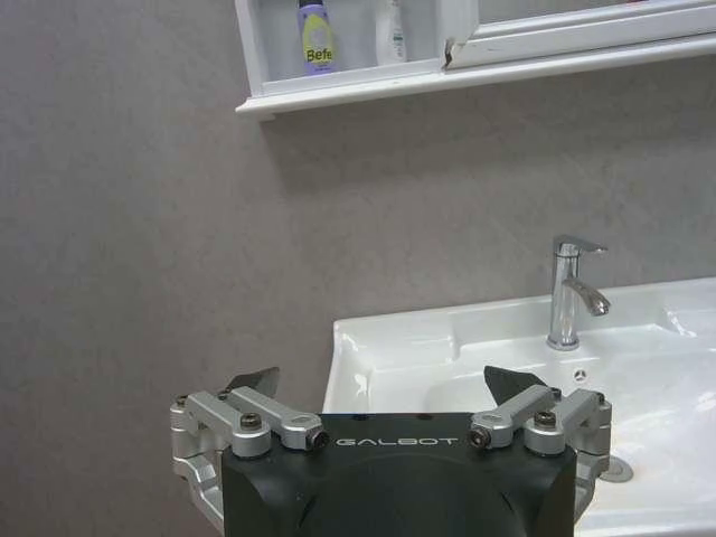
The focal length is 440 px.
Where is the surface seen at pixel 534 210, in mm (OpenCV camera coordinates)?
(303, -111, 759)

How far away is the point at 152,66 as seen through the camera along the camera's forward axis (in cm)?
70.9

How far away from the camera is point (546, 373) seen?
2.316 feet

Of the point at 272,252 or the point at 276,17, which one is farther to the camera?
the point at 272,252

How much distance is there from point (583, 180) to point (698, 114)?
204mm

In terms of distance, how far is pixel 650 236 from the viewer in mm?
768

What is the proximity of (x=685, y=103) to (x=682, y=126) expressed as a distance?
36mm

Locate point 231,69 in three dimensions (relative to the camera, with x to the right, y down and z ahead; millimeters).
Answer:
(-208, -332, 709)

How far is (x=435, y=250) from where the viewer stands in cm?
78.2

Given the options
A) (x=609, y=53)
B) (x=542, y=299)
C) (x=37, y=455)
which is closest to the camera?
(x=609, y=53)

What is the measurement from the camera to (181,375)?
33.95 inches

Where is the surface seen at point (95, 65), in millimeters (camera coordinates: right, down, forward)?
(-430, -342, 711)

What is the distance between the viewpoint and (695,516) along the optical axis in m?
0.370

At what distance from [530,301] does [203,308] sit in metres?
0.603

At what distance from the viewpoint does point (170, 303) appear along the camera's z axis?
2.694 feet

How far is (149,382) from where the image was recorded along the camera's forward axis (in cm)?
86.8

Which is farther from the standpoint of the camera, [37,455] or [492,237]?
[37,455]

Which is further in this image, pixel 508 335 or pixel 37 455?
pixel 37 455

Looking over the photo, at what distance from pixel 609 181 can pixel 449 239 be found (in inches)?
11.28

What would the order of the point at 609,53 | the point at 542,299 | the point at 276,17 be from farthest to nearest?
the point at 542,299, the point at 276,17, the point at 609,53

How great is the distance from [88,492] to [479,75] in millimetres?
1113

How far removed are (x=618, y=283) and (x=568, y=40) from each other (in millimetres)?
434

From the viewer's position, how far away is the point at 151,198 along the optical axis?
768mm
